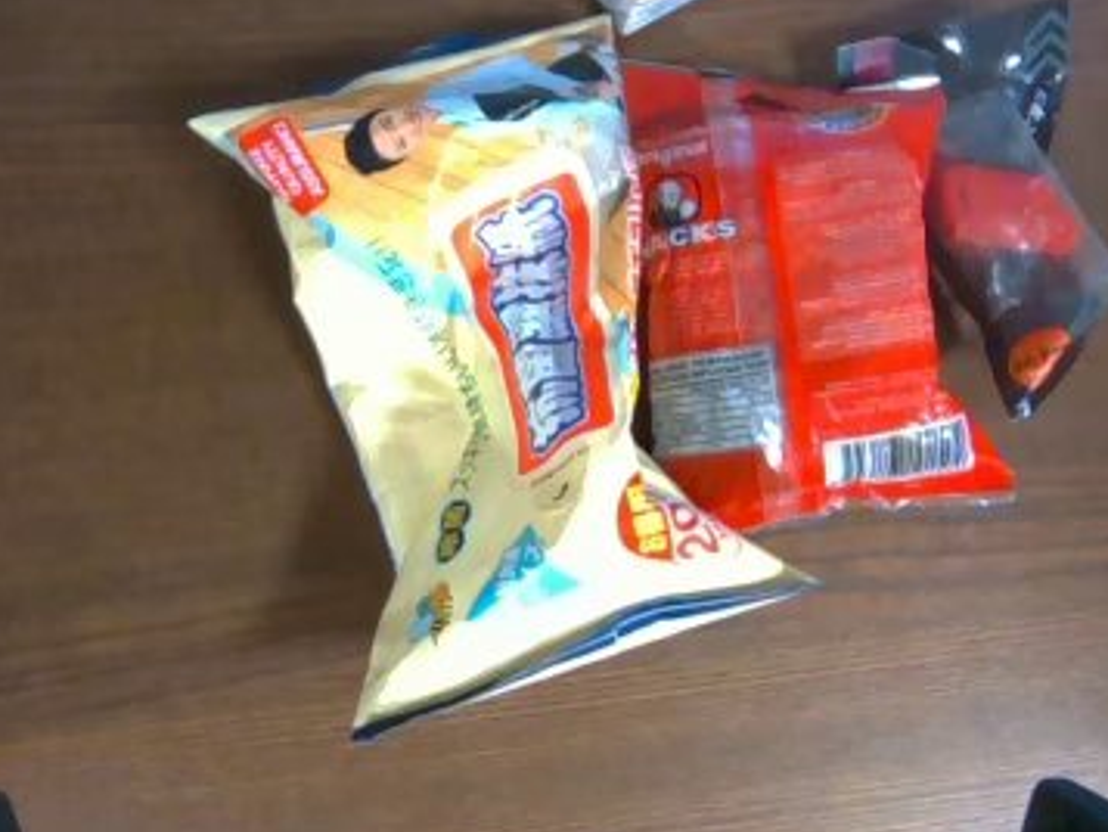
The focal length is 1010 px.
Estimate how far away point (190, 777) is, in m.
0.313
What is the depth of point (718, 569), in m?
0.270
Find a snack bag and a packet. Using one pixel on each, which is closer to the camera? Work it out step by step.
Snack bag: at (448, 175), depth ≈ 28.5 cm
Packet: at (1028, 268), depth ≈ 32.9 cm
Compare the depths: 28.5 < 32.9
Closer to the camera: snack bag
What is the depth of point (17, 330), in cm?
31.9
